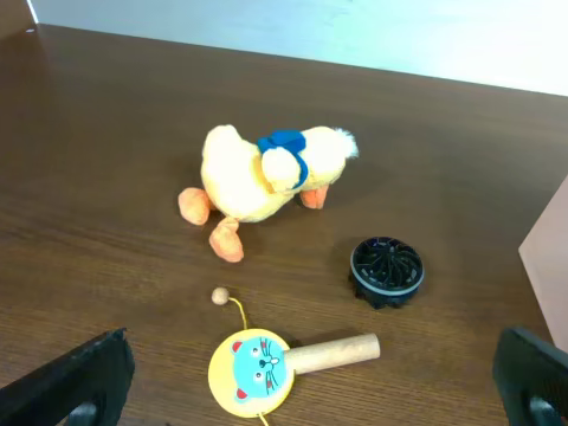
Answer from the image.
Can I get the width of the black wheel toy (centimeters)? A rough figure will do. Return JSON.
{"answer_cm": 5}
What is the true 3D distance from the yellow cat-face rattle located at (253,367) to the yellow plush duck located at (258,176) (centimeters)? A rough figure will do. Return JSON.
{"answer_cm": 13}
The yellow cat-face rattle and the yellow plush duck: which is further from the camera? Return JSON.
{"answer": "yellow plush duck"}
